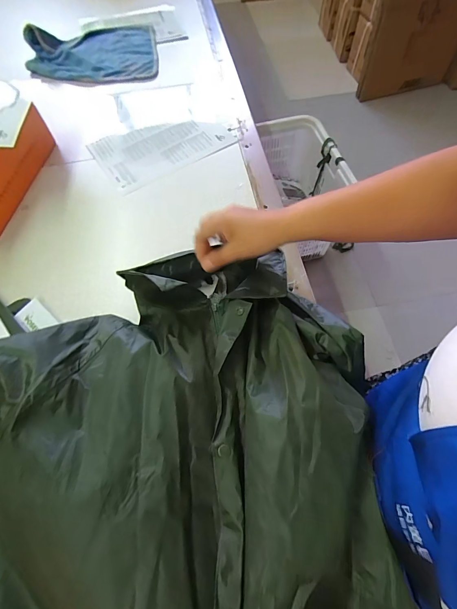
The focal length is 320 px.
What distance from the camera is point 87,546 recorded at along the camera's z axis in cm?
29.1

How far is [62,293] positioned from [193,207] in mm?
294

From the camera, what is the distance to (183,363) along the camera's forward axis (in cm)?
37.9

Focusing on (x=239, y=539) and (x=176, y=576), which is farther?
(x=239, y=539)

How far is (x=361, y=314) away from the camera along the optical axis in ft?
4.59

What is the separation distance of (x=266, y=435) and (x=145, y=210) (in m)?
0.49

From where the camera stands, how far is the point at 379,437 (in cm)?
38.5

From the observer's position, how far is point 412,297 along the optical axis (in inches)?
58.28

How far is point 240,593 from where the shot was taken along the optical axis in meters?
0.31

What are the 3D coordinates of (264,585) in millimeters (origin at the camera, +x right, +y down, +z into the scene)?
(32, 256, 288)

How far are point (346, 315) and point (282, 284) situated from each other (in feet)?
3.54

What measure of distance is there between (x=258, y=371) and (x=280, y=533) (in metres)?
0.17

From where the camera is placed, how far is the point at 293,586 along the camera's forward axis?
0.947 feet

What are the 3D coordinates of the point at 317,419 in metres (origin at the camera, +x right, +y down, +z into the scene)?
(0.099, 0.129, 0.354)

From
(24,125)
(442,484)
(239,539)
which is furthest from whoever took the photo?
(24,125)

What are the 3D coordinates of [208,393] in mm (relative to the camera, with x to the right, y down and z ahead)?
(-24, 108, 382)

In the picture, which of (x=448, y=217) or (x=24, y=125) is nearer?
(x=448, y=217)

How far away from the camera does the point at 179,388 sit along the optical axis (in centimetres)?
36.4

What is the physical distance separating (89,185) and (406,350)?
4.231 feet

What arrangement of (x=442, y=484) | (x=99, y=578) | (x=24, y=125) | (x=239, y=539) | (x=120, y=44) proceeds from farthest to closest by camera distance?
(x=120, y=44)
(x=24, y=125)
(x=239, y=539)
(x=99, y=578)
(x=442, y=484)

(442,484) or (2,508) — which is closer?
(442,484)

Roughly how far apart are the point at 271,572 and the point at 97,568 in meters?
0.16

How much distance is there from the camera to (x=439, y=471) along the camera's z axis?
0.19 meters
